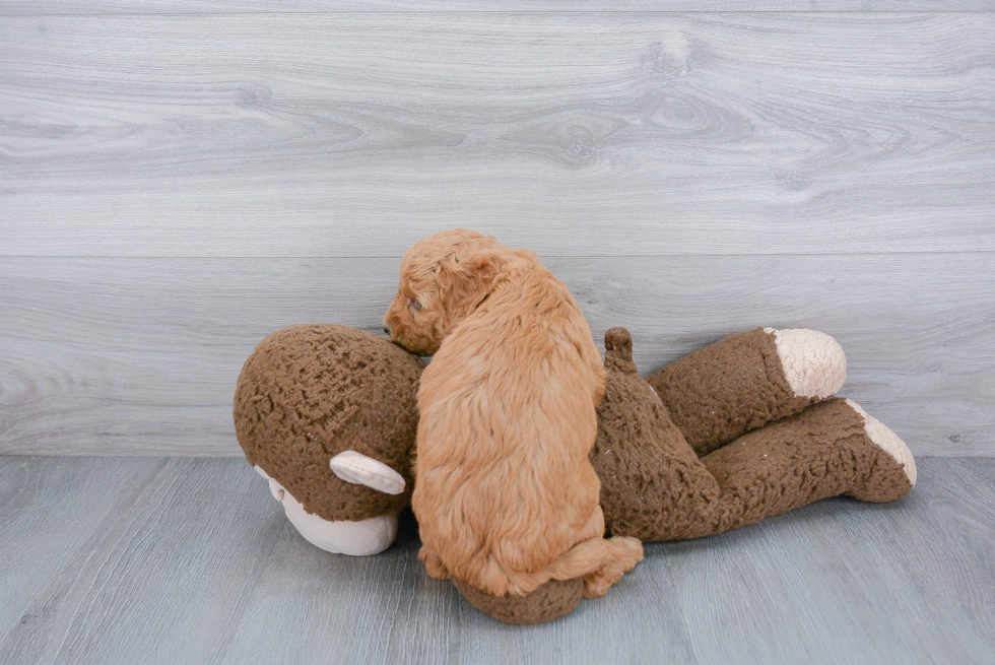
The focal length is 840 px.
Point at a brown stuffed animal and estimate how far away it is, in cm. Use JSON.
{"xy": [641, 452], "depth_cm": 68.0}
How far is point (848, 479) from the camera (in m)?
0.72
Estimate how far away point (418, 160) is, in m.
0.74
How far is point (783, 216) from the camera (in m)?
0.76
